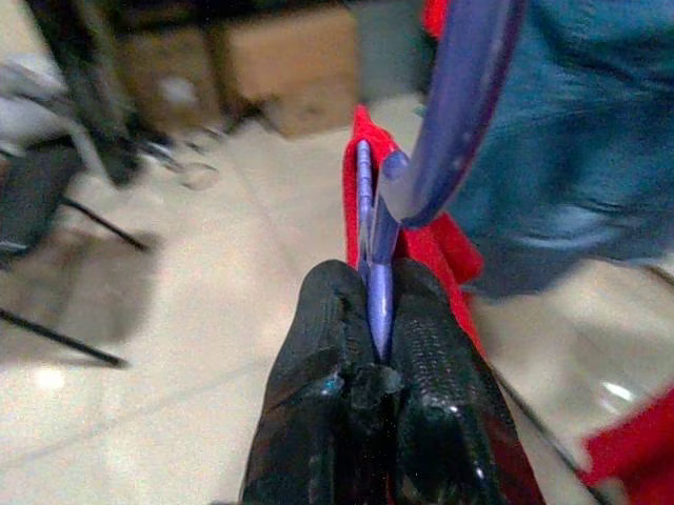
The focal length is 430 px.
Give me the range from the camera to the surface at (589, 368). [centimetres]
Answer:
92.4
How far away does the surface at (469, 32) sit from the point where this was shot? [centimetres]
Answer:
5.7
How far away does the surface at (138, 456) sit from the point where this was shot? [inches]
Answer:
32.8
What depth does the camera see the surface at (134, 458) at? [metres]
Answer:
0.833
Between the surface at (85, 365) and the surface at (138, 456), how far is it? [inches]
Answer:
10.5
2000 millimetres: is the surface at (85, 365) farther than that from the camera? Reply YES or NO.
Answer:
NO
